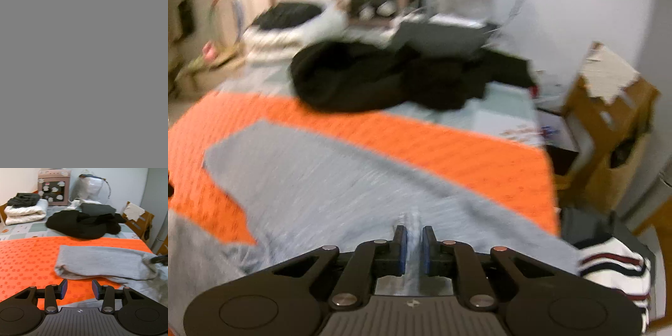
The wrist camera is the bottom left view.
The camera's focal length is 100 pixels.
Query: Distance, the grey garment near 102,262 to the orange patterned cloth near 17,261? Use inches. Just the number.
Result: 10.7
Query: Which is farther out, the grey garment near 102,262 or point 75,218?
Result: point 75,218
Query: Looking at this photo, would you say point 66,189 is nearer to the camera than the orange patterned cloth near 17,261?
Result: No
